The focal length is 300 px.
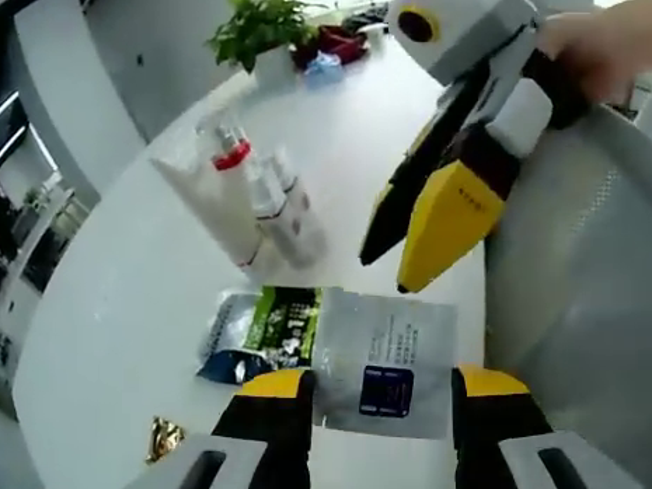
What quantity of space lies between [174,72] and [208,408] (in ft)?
10.037

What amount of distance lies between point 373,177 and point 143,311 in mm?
384

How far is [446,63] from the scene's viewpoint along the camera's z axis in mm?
141

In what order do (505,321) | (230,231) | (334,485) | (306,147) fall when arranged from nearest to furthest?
(334,485), (505,321), (230,231), (306,147)

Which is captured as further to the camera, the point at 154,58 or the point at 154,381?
the point at 154,58

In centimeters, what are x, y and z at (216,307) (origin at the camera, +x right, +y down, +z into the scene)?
(-13.0, 7.3, 32.7)

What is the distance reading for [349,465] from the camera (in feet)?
0.590

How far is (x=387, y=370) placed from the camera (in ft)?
0.386

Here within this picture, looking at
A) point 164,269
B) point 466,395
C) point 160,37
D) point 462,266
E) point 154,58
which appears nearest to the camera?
point 466,395

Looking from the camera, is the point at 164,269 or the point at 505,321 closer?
the point at 505,321

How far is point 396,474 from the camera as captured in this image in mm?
165

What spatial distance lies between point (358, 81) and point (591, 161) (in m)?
0.640

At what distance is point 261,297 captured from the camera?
1.015 feet

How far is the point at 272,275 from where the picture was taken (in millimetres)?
329

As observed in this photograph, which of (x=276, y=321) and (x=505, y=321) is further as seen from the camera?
(x=276, y=321)

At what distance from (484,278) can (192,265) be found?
0.367m

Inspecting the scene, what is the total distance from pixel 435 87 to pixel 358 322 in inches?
22.87

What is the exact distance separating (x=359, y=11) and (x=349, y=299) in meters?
1.548

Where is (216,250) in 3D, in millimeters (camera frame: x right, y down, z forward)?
(-154, 8, 397)

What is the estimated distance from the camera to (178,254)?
424mm

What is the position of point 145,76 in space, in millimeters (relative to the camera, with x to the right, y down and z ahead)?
(-1941, -1677, 2264)

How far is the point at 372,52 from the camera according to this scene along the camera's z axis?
0.858 m

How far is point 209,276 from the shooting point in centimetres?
36.6
